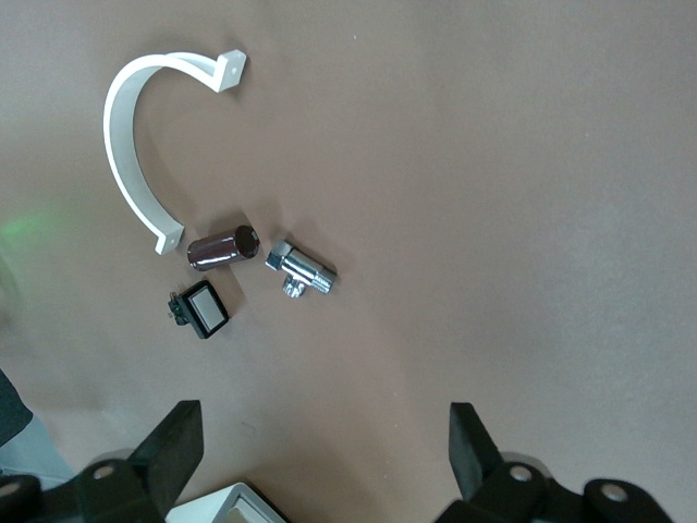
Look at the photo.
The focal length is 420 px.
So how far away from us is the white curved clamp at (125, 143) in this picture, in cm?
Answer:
36.8 cm.
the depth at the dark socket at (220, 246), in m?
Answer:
0.359 m.
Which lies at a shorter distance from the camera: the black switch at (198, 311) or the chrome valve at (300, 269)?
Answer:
The chrome valve.
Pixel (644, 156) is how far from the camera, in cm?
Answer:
24.2 cm.
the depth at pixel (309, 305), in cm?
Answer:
38.8 cm.
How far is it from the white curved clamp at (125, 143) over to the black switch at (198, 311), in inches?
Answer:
6.5 in.
